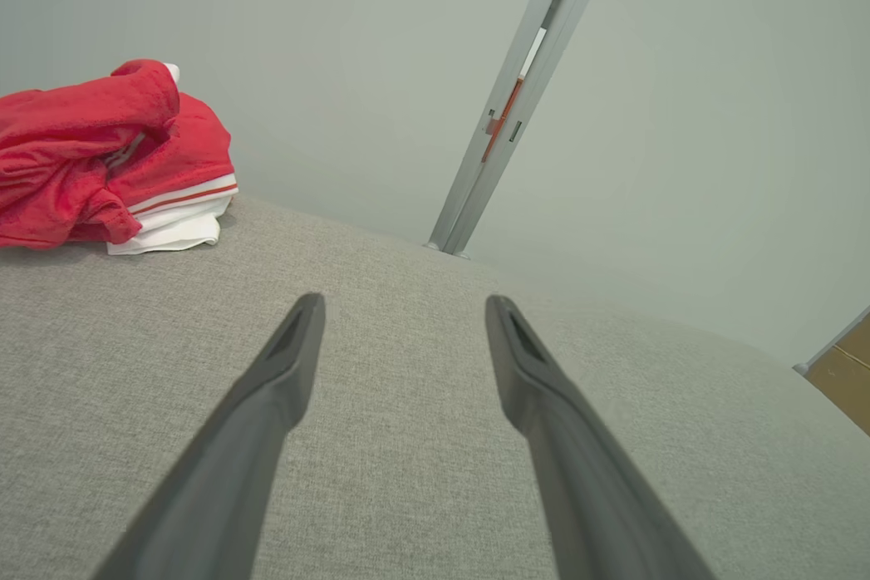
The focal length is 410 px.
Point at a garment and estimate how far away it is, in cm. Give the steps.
Pixel: (76, 152)
Opposite edges: (56, 89), (98, 240)
Size in the image = sqrt((98 - 56)^2 + (240 - 89)^2) = 157 px
Actual size ≈ 10.1 cm
Distance from the camera = focal length * actual size / size in the image = 410 * 10.1 / 157 = 26.4 cm
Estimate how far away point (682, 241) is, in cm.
79.3
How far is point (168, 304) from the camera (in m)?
0.27
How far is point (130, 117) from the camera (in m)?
0.27
